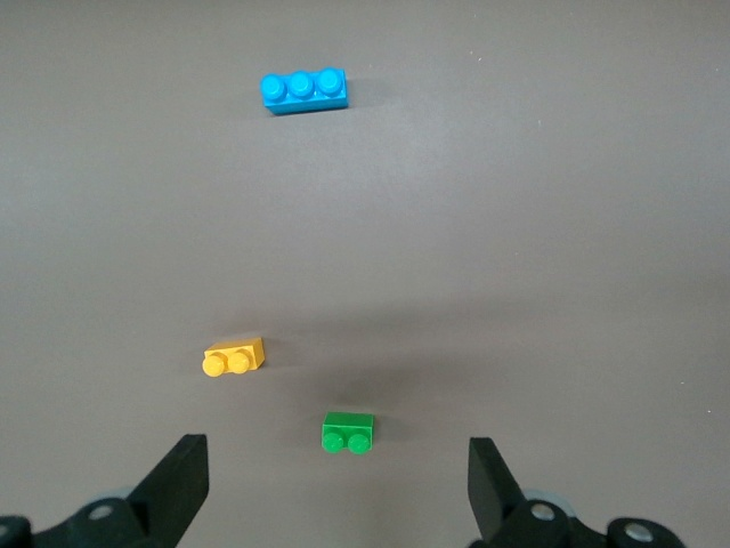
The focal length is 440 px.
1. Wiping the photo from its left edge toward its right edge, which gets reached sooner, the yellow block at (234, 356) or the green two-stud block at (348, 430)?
the yellow block
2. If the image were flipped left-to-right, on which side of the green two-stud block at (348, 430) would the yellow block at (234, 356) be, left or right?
right
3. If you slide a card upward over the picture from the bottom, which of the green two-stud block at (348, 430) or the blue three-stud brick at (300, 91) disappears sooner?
the green two-stud block
